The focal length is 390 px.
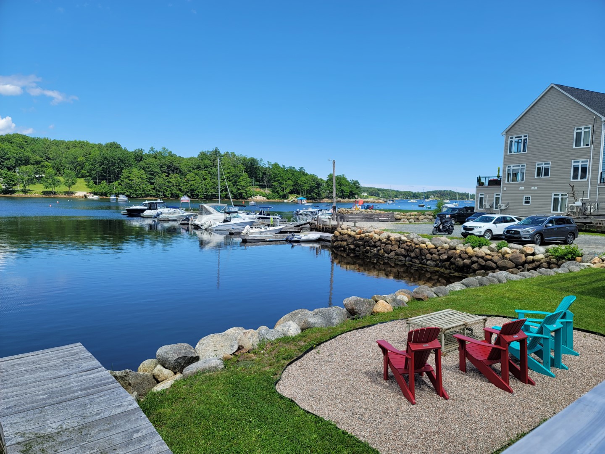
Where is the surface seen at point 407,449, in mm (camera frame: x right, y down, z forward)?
(1213, 2560, 4535)

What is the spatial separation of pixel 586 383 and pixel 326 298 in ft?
40.4

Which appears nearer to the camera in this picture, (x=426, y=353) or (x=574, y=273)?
(x=426, y=353)

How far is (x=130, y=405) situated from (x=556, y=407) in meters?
5.56

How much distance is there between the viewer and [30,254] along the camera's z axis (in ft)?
91.4

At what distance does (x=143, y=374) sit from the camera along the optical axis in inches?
310

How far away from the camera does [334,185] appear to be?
4834 cm

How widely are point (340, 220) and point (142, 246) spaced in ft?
67.9

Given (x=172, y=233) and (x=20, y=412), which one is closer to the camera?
(x=20, y=412)

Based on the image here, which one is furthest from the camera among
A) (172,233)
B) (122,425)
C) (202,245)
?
(172,233)

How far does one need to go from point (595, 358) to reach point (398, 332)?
11.6ft

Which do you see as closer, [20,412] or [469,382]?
[20,412]

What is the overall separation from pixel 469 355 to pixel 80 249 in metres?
32.1

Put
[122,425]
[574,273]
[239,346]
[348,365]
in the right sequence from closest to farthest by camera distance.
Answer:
[122,425] → [348,365] → [239,346] → [574,273]

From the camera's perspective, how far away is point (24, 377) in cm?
526

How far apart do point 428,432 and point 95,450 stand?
371 centimetres

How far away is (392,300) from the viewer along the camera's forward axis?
1177 centimetres

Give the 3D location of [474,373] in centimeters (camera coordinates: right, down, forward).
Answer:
(284, 242, 648)

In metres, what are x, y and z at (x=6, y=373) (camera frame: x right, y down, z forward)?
(-4.06, 2.00, 5.39)

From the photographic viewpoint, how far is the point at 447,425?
4.98 m

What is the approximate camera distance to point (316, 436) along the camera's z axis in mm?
4766

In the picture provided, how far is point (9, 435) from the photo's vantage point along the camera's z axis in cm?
392

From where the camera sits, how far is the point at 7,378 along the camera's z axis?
5.21m
